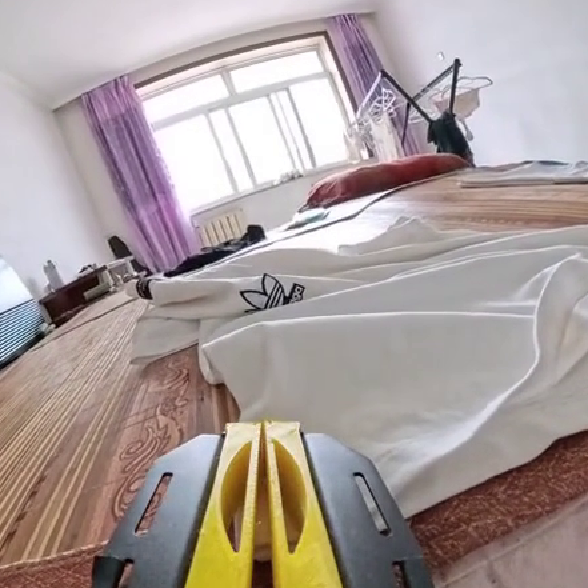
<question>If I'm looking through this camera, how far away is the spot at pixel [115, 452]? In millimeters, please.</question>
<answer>Approx. 265 millimeters.</answer>
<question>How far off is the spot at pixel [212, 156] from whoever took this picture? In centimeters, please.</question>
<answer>Approx. 441.3 centimeters.</answer>
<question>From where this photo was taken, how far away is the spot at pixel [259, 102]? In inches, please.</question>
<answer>Approx. 174.1 inches.</answer>
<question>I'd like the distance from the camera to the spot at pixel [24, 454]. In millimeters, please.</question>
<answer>Approx. 330 millimeters.</answer>
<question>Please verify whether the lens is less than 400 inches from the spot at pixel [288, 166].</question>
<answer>Yes.</answer>
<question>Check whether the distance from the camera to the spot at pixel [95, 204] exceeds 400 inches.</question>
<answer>No.</answer>
